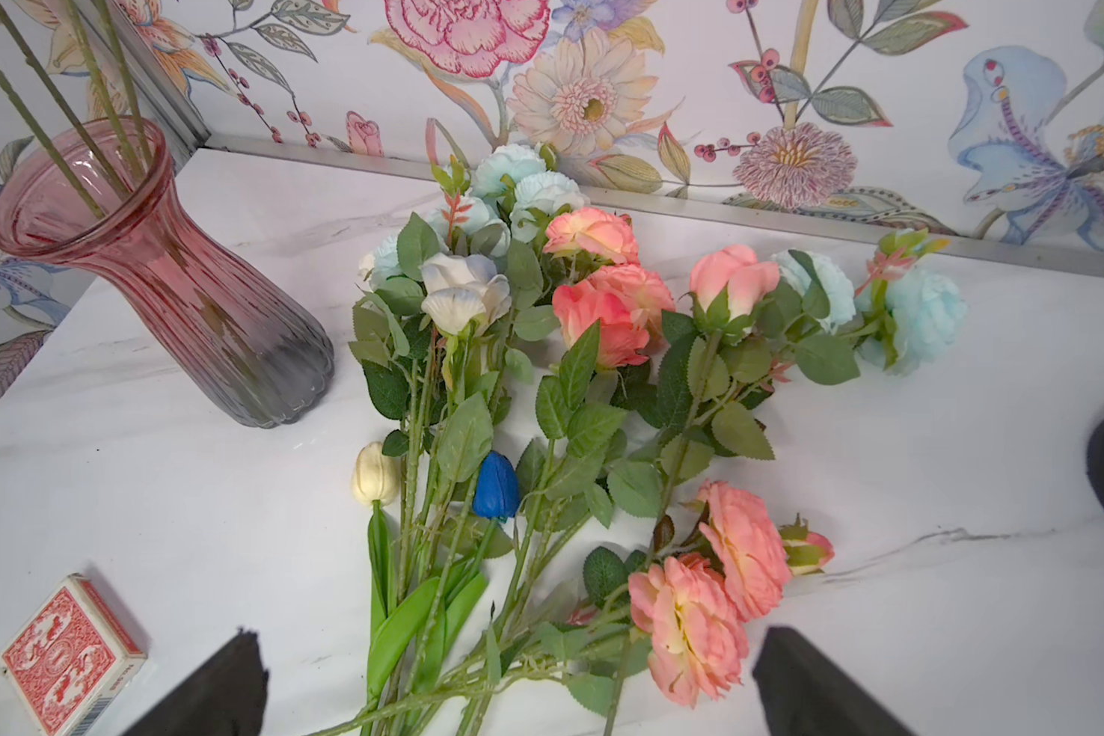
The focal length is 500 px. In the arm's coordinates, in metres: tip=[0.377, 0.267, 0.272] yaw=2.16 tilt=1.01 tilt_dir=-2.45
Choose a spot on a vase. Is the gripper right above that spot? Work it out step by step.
Vase: at (242, 339)
Where the gripper would land: (576, 695)
Gap right in the picture ≈ -0.226 m
Gap up in the picture ≈ 0.209 m
Picture right, in the arm's axes = (cos(yaw), sin(yaw)) = (cos(2.16), sin(2.16)) = (-0.556, 0.831)
Picture up, in the arm's axes = (-sin(yaw), cos(yaw)) = (-0.831, -0.556)
Move = gap right × picture right + gap up × picture up = -0.226 × (-0.556, 0.831) + 0.209 × (-0.831, -0.556) = (-0.048, -0.304) m
Target = tip + move = (0.377, 0.267) + (-0.048, -0.304) = (0.329, -0.037) m
Length of the move = √((-0.048)² + (-0.304)²) = 0.308 m
Lined up (within 0.02 m)? 0.308 ≥ 0.02, so no
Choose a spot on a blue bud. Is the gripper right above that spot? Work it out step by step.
Blue bud: at (497, 491)
Where the gripper would land: (576, 695)
Gap right in the picture ≈ -0.046 m
Gap up in the picture ≈ 0.113 m
Picture right, in the arm's axes = (cos(yaw), sin(yaw)) = (cos(2.16), sin(2.16)) = (-0.556, 0.831)
Picture up, in the arm's axes = (-sin(yaw), cos(yaw)) = (-0.831, -0.556)
Move = gap right × picture right + gap up × picture up = -0.046 × (-0.556, 0.831) + 0.113 × (-0.831, -0.556) = (-0.068, -0.101) m
Target = tip + move = (0.377, 0.267) + (-0.068, -0.101) = (0.309, 0.166) m
Length of the move = √((-0.068)² + (-0.101)²) = 0.122 m
Lined up (within 0.02 m)? 0.122 ≥ 0.02, so no
